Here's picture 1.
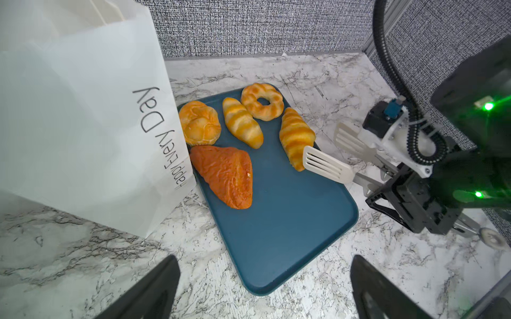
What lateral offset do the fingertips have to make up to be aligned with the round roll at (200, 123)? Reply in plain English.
11.3cm left, more or less.

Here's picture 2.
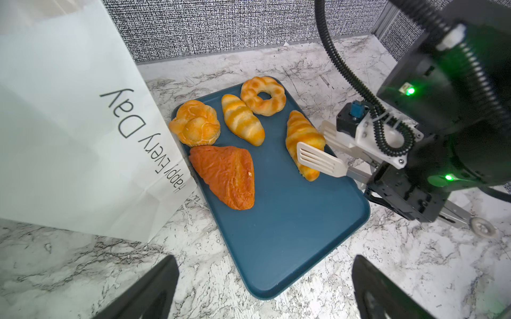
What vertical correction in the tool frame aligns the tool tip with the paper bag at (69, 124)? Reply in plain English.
5.9cm up.

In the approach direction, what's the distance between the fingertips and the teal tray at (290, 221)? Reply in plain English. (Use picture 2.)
18.2cm forward.

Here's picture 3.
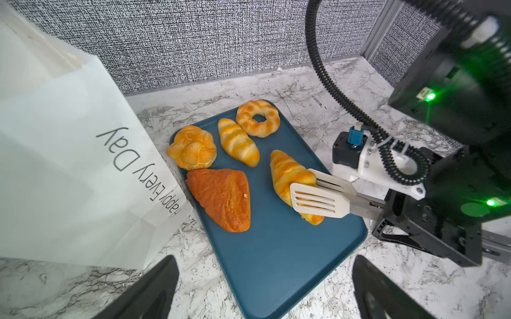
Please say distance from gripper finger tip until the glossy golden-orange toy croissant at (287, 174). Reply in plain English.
Estimated at 21.2cm.

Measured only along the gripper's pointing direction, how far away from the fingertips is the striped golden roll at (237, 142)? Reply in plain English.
28.1cm more.

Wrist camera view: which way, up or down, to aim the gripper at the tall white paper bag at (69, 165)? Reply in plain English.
Direction: up.

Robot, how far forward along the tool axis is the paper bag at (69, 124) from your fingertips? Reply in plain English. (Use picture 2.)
Around 4.8cm forward.

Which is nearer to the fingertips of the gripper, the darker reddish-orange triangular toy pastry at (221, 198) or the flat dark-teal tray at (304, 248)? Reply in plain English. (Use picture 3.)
Pretty sure it's the darker reddish-orange triangular toy pastry.

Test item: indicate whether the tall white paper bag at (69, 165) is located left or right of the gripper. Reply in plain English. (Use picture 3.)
I'd say left.

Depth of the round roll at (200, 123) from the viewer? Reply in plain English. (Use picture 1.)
33.0cm, roughly.

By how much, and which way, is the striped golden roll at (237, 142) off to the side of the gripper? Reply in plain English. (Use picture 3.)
My estimate is 4.7cm left.

